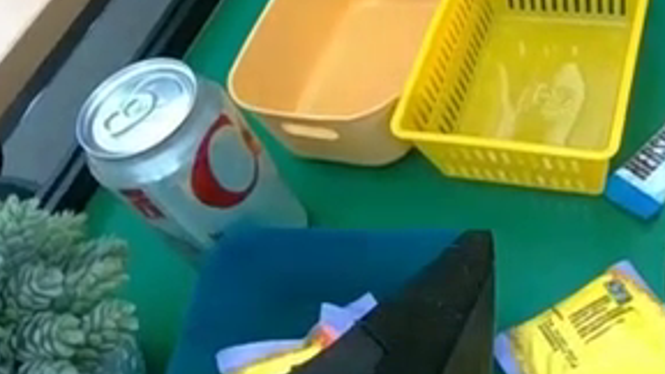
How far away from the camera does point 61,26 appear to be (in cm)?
60.4

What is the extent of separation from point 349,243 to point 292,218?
6.7 centimetres

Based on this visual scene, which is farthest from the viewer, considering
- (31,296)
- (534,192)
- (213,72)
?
(213,72)

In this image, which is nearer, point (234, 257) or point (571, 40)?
point (234, 257)

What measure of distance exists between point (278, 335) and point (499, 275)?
0.368 ft

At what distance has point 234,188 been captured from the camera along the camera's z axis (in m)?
0.354

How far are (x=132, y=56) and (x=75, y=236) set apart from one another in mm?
213

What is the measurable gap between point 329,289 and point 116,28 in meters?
0.316

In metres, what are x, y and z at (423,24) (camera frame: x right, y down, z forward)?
(0.060, -0.106, 0.482)

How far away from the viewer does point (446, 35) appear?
0.408 m

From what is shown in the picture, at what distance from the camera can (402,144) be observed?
41.2 centimetres

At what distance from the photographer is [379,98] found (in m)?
0.459

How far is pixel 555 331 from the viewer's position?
0.332 meters

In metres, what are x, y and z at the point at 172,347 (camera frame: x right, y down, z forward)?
(-0.080, 0.082, 0.417)

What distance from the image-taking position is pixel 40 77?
0.589 m

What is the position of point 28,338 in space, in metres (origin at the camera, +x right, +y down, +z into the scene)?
(-0.114, 0.057, 0.320)

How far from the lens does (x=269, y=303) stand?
0.378m

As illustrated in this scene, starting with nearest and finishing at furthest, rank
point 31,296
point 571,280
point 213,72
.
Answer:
point 31,296, point 571,280, point 213,72

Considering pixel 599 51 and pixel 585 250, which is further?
pixel 599 51

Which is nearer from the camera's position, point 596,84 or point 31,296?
point 31,296

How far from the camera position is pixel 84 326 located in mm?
328

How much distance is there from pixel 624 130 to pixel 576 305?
0.111m

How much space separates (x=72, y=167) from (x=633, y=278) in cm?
34.3
